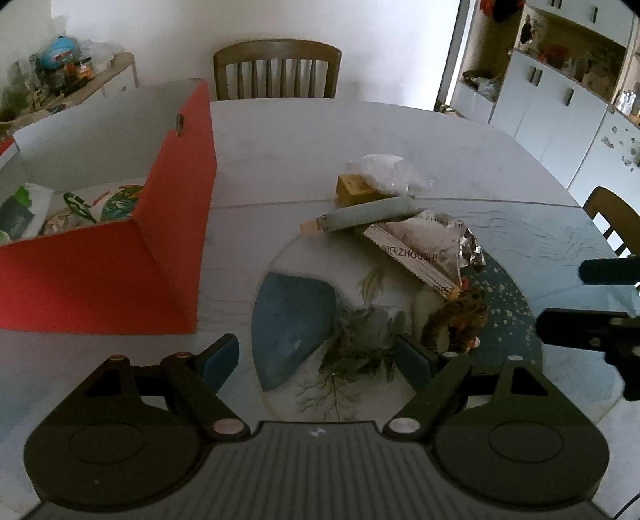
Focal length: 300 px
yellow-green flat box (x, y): not in frame
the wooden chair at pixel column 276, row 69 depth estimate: 36 inches
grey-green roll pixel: column 367, row 214
